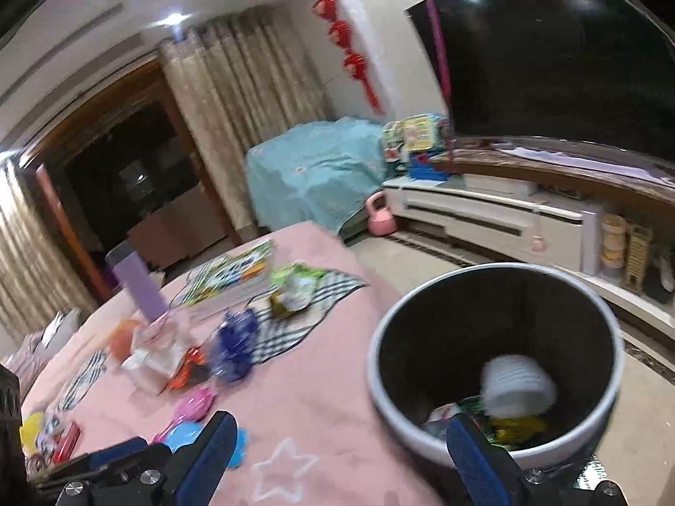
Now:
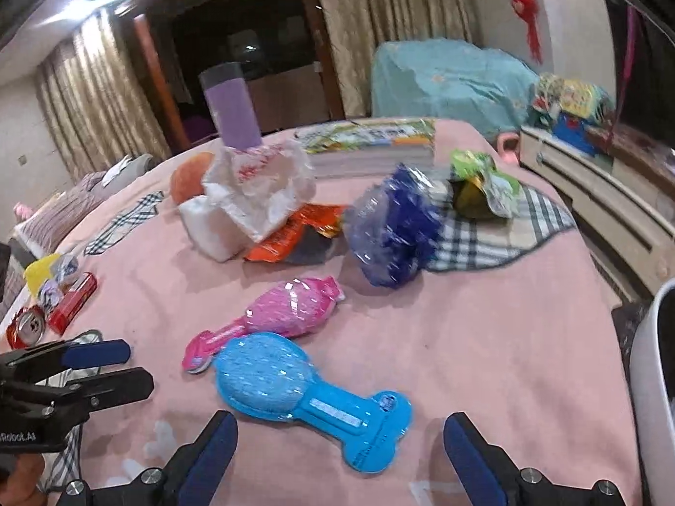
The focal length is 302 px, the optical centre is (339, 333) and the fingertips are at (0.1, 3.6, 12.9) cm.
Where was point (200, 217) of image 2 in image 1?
[136, 371]
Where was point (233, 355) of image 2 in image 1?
[173, 438]
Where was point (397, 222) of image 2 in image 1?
[225, 348]
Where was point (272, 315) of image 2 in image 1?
[185, 413]
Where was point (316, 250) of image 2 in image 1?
[203, 372]
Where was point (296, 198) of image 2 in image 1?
[184, 346]
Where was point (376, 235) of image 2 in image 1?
[220, 357]
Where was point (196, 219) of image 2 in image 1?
[134, 372]
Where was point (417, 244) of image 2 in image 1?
[239, 355]
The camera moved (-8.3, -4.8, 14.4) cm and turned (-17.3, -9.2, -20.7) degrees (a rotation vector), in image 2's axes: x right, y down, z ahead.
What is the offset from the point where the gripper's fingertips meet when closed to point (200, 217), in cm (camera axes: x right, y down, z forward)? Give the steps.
In image 1: (136, 371)
Lens distortion: too large to triangulate
Depth ≈ 21.5 cm
Right of the camera ≈ -11.3 cm
Down from the camera ≈ -9.4 cm
Offset = (right, down, depth) - fingertips = (-11.3, -9.4, 21.5) - (0.1, 3.6, 12.9) = (-11.4, -13.0, 8.6) cm
Between the fingers? no
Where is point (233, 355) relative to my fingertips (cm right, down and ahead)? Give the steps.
In image 1: (173, 438)
Lens distortion: too large to triangulate
Depth ≈ 14.8 cm
Right of the camera ≈ -5.4 cm
Down from the camera ≈ 1.2 cm
Offset = (right, down, depth) - fingertips = (-5.4, 1.2, 14.8) - (0.1, 3.6, 12.9) = (-5.5, -2.4, 1.9) cm
Between the fingers? no
